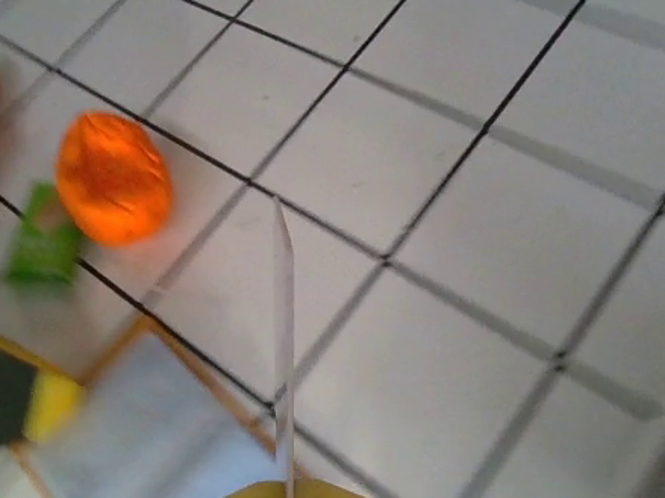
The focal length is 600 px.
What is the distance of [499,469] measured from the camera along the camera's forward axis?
10.67 inches

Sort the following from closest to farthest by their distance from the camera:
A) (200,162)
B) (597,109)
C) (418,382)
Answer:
(418,382) < (597,109) < (200,162)

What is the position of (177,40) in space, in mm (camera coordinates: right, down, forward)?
(-111, -150, 433)

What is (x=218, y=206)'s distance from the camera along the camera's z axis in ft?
1.182

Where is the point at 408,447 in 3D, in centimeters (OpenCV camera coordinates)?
(3.6, 9.4, 28.1)

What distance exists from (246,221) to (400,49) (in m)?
0.151

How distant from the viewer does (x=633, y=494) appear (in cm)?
25.7

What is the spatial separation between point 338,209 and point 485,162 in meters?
0.086

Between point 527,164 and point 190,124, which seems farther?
point 190,124

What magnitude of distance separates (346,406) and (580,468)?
0.108 metres

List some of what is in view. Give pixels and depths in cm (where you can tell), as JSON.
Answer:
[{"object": "credit card", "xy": [280, 336]}, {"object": "small green scrap", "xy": [43, 244], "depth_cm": 34.9}]

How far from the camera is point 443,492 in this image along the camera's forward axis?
0.884 feet

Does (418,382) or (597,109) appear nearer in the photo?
(418,382)

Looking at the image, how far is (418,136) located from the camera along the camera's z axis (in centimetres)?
36.2

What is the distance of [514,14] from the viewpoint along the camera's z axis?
394mm

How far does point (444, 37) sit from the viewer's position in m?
0.394

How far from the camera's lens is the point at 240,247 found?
34.5 centimetres

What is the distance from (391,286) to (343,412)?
0.234 ft
